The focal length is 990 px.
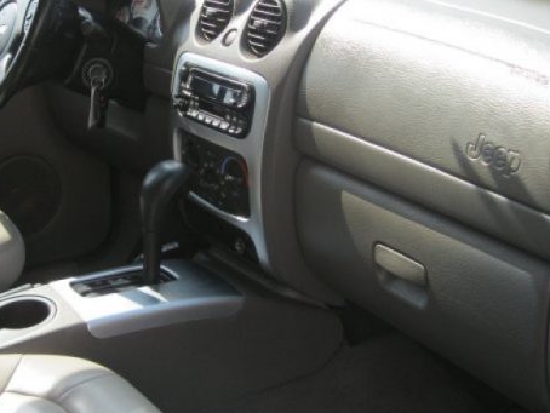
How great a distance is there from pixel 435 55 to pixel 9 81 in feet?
3.28

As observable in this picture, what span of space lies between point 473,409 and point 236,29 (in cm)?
99

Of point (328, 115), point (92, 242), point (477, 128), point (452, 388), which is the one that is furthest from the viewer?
point (92, 242)

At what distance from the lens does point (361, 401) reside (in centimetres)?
228

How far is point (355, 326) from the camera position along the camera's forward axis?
2.33 meters

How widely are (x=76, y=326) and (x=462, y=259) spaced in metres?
0.79

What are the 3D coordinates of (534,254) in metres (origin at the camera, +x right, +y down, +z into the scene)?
(0.39, 0.07, 1.54)

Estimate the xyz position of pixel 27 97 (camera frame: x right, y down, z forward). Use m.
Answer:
(-0.75, -0.33, 2.94)

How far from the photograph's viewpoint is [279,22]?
201 cm

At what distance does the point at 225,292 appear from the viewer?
2.19 m

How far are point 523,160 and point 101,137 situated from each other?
156 cm

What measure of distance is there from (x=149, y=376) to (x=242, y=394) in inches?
9.9

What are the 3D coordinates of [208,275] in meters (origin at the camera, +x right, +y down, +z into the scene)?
(-0.15, 0.16, 2.28)

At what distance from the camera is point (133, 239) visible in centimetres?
302

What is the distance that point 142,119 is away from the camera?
8.40 ft

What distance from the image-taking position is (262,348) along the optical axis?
7.29 ft

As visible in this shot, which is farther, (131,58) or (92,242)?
(92,242)

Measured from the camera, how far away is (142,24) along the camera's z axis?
2541 millimetres

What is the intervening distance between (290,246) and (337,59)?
446 millimetres

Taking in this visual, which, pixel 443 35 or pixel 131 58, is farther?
pixel 131 58

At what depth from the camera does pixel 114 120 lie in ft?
8.76

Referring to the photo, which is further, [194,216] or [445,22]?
[194,216]

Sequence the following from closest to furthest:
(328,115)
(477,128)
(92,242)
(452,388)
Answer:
1. (477,128)
2. (328,115)
3. (452,388)
4. (92,242)
